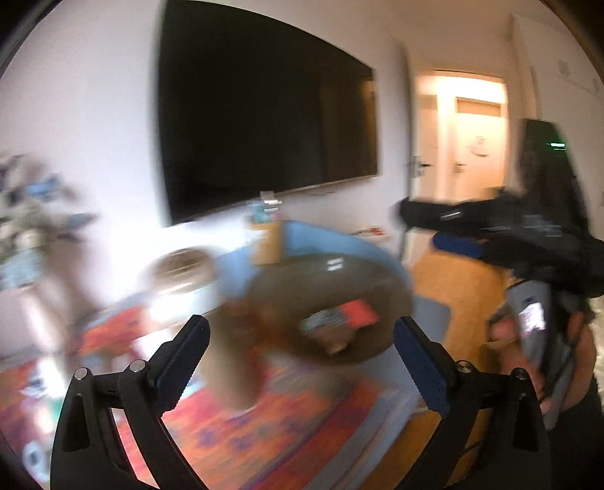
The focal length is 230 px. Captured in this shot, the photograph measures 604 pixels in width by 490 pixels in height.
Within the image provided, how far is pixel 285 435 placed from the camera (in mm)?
210

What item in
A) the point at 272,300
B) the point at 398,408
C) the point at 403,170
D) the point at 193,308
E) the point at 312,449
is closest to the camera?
the point at 193,308

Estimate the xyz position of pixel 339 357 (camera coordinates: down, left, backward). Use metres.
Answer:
(0.151, -0.057, -0.305)

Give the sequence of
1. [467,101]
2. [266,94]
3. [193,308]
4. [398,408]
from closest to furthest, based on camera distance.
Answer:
[193,308]
[398,408]
[266,94]
[467,101]

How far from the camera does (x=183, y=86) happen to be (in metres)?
0.342

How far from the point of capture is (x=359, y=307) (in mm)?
396

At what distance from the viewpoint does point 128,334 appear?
0.345 m

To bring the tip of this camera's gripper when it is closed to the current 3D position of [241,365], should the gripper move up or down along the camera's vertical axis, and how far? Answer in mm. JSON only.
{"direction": "down", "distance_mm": 82}

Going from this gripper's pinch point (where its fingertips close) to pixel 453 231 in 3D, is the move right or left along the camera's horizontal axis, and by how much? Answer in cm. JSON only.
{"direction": "right", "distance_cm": 10.4}

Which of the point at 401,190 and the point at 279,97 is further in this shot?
the point at 401,190

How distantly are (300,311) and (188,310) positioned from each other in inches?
11.09

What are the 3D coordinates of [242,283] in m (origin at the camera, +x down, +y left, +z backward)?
(0.074, 0.133, -0.530)

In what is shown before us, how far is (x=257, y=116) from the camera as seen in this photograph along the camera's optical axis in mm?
496

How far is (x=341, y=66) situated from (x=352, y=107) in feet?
0.588

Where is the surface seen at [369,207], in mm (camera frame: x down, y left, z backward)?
(-258, -409, -1286)

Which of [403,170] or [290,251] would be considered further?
[403,170]

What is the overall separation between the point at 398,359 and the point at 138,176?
62.9 centimetres

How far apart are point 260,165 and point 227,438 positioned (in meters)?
0.564

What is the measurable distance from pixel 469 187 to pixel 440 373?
402.9 cm

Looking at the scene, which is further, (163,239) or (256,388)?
(163,239)

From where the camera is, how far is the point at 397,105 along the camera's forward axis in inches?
47.68

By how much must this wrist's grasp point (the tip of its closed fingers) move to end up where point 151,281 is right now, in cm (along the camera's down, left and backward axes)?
(-1.0, 12.1, -3.3)

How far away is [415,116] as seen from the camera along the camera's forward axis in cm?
132.8

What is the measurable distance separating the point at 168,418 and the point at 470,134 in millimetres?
4202

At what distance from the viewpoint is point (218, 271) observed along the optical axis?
17.9cm

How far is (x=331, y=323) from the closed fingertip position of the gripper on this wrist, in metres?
0.237

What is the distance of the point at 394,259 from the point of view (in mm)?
489
